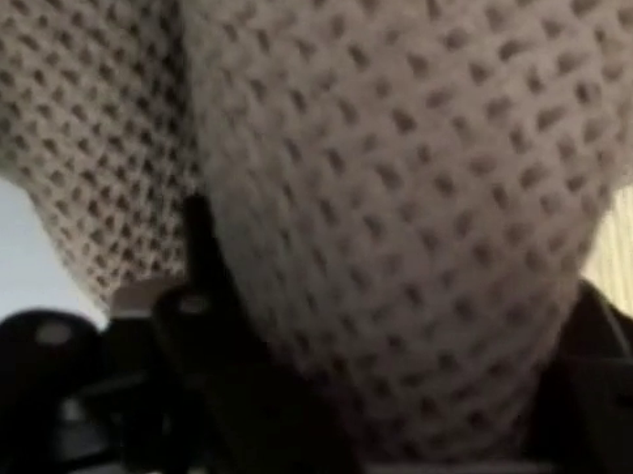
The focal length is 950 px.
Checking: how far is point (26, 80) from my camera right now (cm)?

14.6 centimeters

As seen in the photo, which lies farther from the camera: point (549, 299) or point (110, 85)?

point (110, 85)

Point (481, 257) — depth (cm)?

11.4 centimeters

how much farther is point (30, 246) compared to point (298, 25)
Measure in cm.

10.6 centimeters

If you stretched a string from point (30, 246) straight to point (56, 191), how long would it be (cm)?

6.5 centimeters

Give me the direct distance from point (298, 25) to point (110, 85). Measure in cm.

4.8 centimeters

